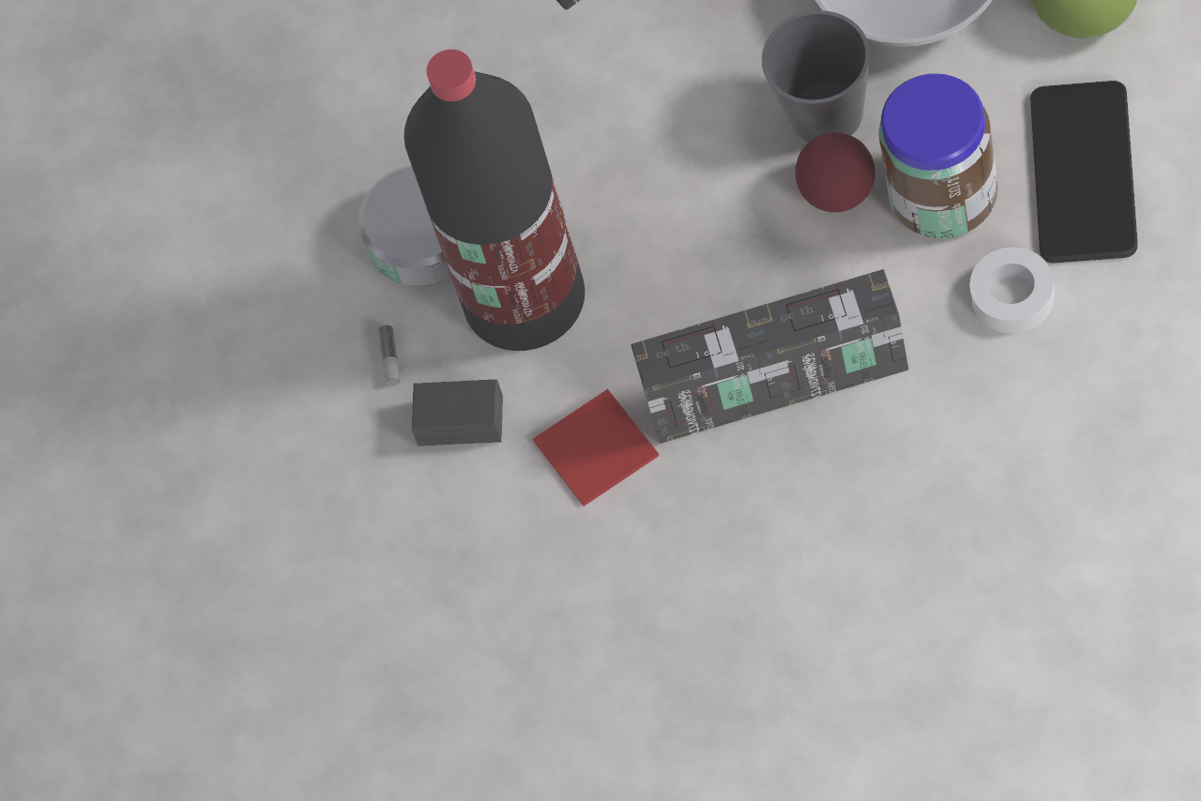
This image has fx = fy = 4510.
(1) What distance separates the ball at 834,172 from the camera? Roughly is fine. Use a full sentence.
Solution: The ball at 834,172 is at a depth of 10 ft.
(2) distance from camera to the cup at 818,72? Roughly is fine. Use a full sentence.
Solution: The cup at 818,72 has a depth from the camera of 11 ft.
(3) If I drew a straight line from the ball at 834,172 to the battery at 388,355, how long would it be? Roughly is fine. Use a full sentence.
Solution: The Euclidean distance from the ball at 834,172 to the battery at 388,355 measures 1 ft.
(4) Tell me the distance from the viewpoint to the battery at 388,355. Roughly is fine. Use a full sentence.
Solution: Looking through the camera, the battery at 388,355 is about 10 ft away.
